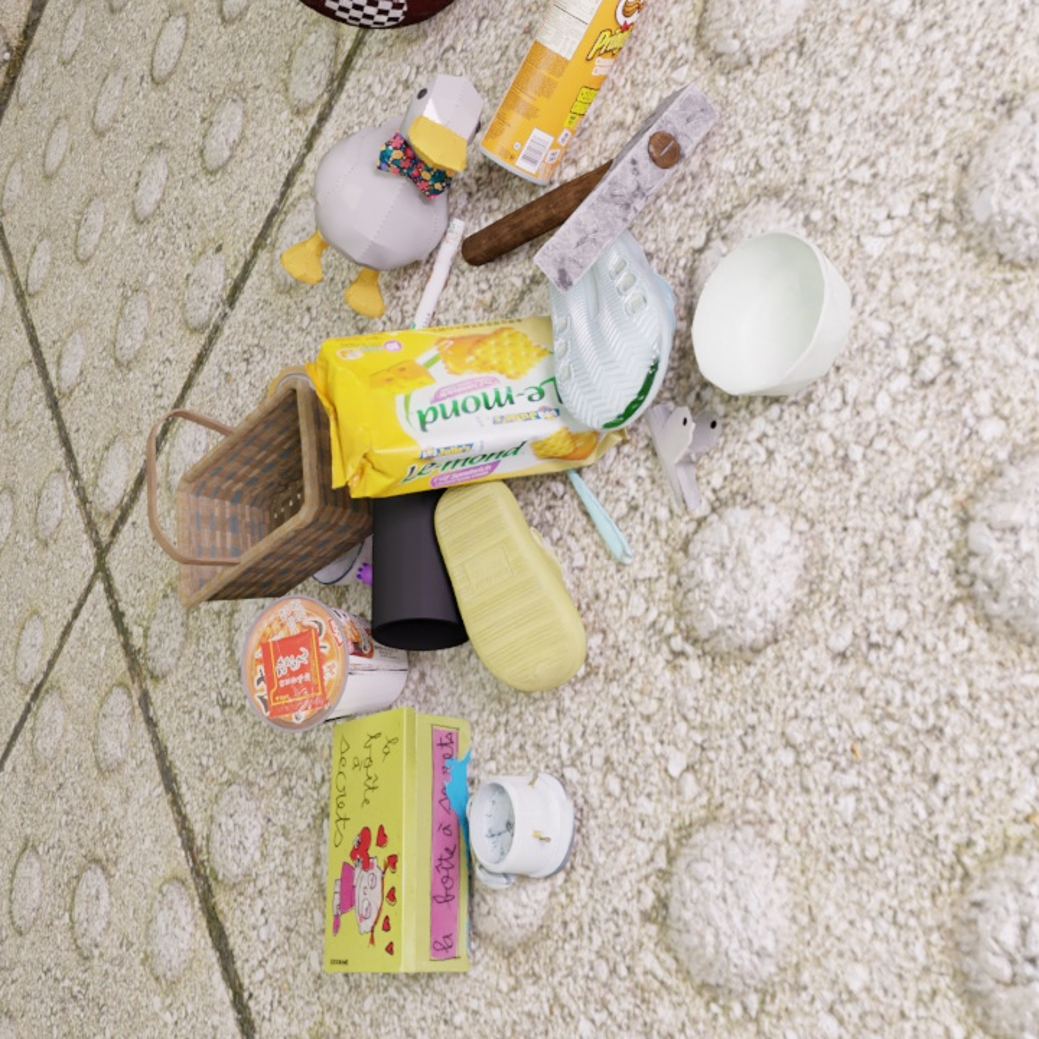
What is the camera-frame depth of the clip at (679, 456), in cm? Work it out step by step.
Edge pixels: (687, 407), (687, 511)
Actual size across the view ~ 8.0 cm
Apparent size = 511 - 407 = 104 px
Focal length ~ 1320 px
Distance = focal length * actual size / apparent size = 1320 * 8.0 / 104 = 101.5 cm
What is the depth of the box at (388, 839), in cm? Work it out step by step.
Edge pixels: (400, 706), (395, 973)
Actual size across the view ~ 23.4 cm
Apparent size = sqrt((400 - 395)**2 + (973 - 706)**2) = 267 px
Distance = focal length * actual size / apparent size = 1320 * 23.4 / 267 = 115.7 cm
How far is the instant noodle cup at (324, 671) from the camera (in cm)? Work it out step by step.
Edge pixels: (241, 663), (408, 663)
Actual size across the view ~ 15.6 cm
Apparent size = 408 - 241 = 167 px
Distance = focal length * actual size / apparent size = 1320 * 15.6 / 167 = 123.3 cm
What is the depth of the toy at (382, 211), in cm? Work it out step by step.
Edge pixels: (465, 77), (350, 306)
Actual size across the view ~ 25.1 cm
Apparent size = sqrt((465 - 350)**2 + (306 - 77)**2) = 256 px
Distance = focal length * actual size / apparent size = 1320 * 25.1 / 256 = 129.4 cm
